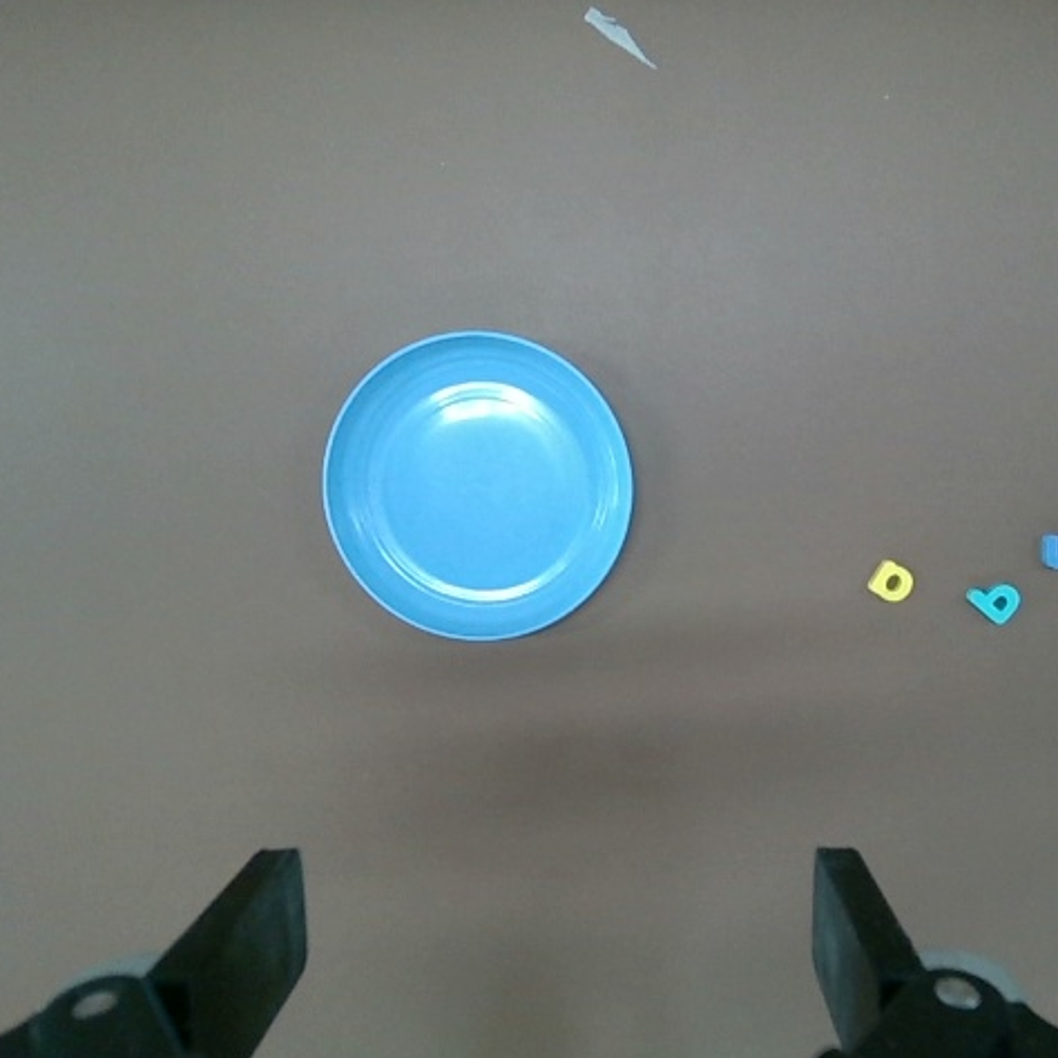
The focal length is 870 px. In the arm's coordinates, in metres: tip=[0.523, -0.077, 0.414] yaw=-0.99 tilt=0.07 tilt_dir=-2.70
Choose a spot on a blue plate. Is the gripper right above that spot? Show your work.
Blue plate: pixel (478, 481)
Where the gripper would land: (606, 541)
Gap right in the picture ≈ -0.083 m
Gap up in the picture ≈ 0.039 m
Picture right, in the arm's axes = (cos(yaw), sin(yaw)) = (cos(-0.99), sin(-0.99)) = (0.549, -0.836)
Picture up, in the arm's axes = (-sin(yaw), cos(yaw)) = (0.836, 0.549)
Move = gap right × picture right + gap up × picture up = -0.083 × (0.549, -0.836) + 0.039 × (0.836, 0.549) = (-0.013, 0.091) m
Goal = tip + move = (0.523, -0.077) + (-0.013, 0.091) = (0.510, 0.014) m
Distance to move = √((-0.013)² + 0.091²) = 0.092 m
Lined up (within 0.02 m)? 0.092 ≥ 0.02, so no
